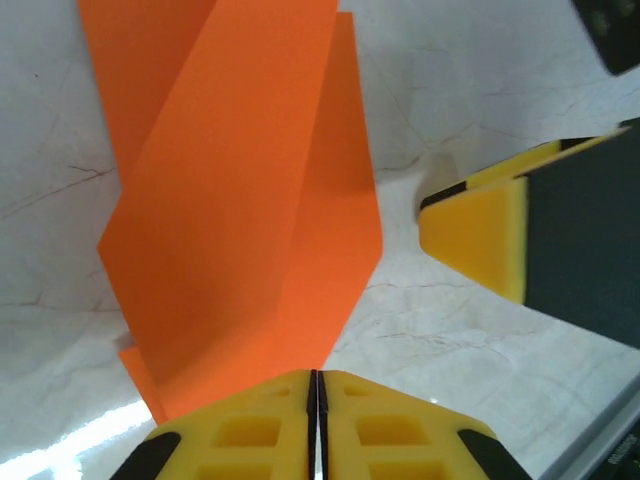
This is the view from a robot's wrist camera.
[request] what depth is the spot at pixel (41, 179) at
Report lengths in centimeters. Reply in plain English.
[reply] Close to 10.5cm.
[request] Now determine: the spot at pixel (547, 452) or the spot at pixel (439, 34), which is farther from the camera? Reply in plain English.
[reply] The spot at pixel (547, 452) is the more distant one.
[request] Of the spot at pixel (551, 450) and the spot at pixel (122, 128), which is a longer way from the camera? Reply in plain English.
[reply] The spot at pixel (551, 450), it's more distant.
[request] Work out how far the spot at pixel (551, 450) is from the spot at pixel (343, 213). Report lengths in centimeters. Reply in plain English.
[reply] Just about 25.9cm.
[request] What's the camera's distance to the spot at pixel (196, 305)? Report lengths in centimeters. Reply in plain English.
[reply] It's about 10.5cm away.
